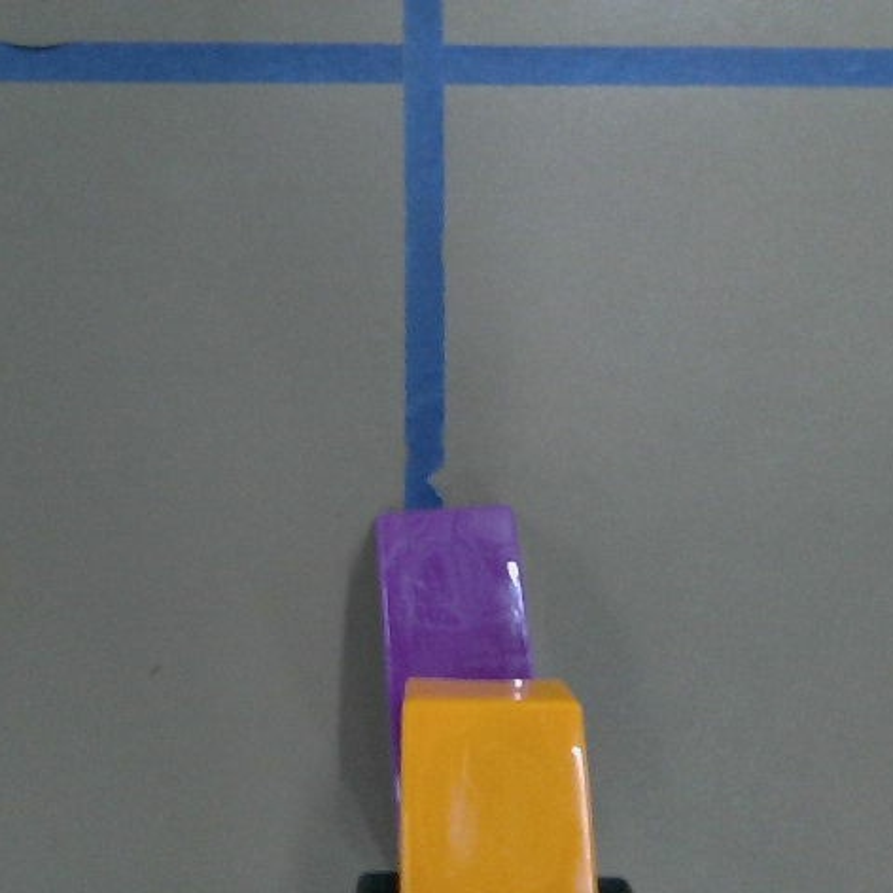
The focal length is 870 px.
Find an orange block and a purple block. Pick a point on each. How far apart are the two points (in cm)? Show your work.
Orange block: at (498, 814), depth ≈ 14.5 cm
Purple block: at (447, 562), depth ≈ 19.4 cm
Offset in the image plane ≈ 3.6 cm
Depth offset = 19.4 - 14.5 = 4.9 cm
Straight-line distance = √(offset in the image plane² + depth offset²) = √(3.6² + 4.9²) = 6.1 cm
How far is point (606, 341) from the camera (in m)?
0.217
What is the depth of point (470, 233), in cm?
21.7
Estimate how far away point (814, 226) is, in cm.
22.0
